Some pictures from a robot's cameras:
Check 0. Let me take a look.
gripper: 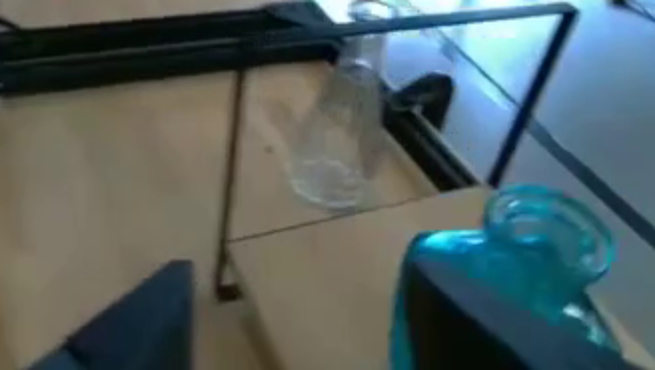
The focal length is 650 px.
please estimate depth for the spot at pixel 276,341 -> 33.6cm
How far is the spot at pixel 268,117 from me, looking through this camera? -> 55.4cm
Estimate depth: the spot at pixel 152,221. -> 43.8cm
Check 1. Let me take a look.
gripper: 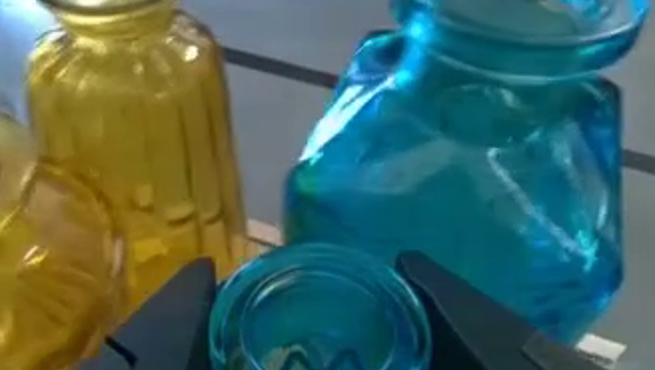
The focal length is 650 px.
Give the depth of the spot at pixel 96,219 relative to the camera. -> 14.3cm
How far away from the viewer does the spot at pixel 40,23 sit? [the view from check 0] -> 58.3cm
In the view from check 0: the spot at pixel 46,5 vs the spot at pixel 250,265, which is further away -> the spot at pixel 46,5
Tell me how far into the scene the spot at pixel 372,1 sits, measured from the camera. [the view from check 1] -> 215.8cm
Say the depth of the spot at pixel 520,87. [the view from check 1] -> 12.2cm
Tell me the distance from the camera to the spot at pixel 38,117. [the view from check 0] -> 49.4cm
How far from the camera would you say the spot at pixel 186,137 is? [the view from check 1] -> 16.4cm
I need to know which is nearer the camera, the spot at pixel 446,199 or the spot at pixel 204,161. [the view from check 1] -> the spot at pixel 446,199
